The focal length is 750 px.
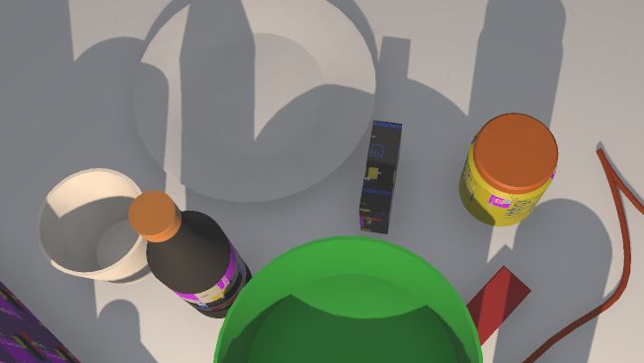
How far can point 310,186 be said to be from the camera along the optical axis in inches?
27.88

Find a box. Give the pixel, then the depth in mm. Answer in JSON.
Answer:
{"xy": [380, 177], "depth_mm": 654}

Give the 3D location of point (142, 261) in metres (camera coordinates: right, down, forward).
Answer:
(-0.154, 0.069, 0.657)

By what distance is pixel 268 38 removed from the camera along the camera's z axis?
0.78 metres

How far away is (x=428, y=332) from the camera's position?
671 millimetres

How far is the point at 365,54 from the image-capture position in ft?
2.46

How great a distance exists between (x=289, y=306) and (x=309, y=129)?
0.574 feet

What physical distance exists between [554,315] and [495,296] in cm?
5.9

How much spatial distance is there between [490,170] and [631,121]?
0.692 feet

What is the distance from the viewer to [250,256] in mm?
710

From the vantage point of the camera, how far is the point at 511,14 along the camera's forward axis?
0.78 meters

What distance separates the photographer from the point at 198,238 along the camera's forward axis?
53.7 centimetres

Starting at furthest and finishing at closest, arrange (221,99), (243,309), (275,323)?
(221,99) → (275,323) → (243,309)

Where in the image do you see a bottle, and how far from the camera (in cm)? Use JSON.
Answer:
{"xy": [190, 253], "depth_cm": 53.5}

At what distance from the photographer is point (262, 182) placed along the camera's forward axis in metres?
0.72

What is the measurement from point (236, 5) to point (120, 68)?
0.14 meters

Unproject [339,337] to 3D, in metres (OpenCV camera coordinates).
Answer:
(0.016, 0.139, 0.675)

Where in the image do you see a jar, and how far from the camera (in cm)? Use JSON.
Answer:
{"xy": [508, 169], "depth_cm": 61.1}

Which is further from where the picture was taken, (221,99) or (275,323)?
(221,99)

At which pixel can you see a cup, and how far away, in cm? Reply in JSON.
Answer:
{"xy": [93, 227], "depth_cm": 70.4}
